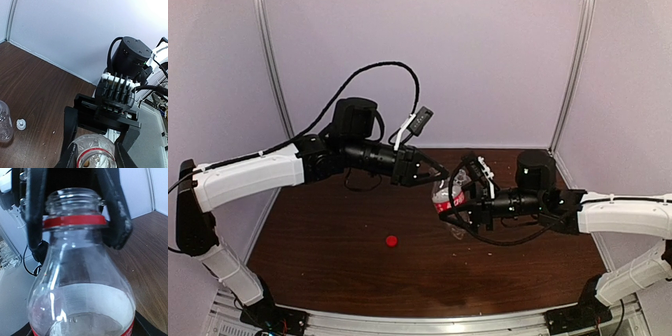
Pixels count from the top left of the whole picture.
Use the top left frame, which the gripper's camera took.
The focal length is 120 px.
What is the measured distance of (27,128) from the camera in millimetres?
355

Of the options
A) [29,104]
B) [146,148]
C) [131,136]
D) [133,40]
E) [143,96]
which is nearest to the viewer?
[131,136]

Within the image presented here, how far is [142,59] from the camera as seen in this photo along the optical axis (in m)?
0.159

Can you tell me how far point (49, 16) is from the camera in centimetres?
55.0

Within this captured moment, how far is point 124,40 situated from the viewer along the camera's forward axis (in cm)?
17.1

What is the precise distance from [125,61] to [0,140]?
1.311 feet

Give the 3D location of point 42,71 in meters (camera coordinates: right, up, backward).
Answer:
(-0.213, 0.064, -0.578)

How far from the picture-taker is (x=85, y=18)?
0.531m

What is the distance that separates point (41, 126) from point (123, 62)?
352 mm

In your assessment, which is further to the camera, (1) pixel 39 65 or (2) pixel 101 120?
(1) pixel 39 65

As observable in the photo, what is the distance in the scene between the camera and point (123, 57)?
17.1cm

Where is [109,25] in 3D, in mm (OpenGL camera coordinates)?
(123, 292, -531)

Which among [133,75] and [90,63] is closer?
[133,75]

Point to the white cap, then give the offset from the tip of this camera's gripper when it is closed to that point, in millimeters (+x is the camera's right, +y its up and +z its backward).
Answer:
(21, 123), offset (-218, -72, -244)

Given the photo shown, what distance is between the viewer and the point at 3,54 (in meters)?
0.526

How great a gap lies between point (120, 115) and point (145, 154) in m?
0.517

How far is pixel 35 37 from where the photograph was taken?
2.089 feet

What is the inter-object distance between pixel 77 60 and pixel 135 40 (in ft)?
1.688
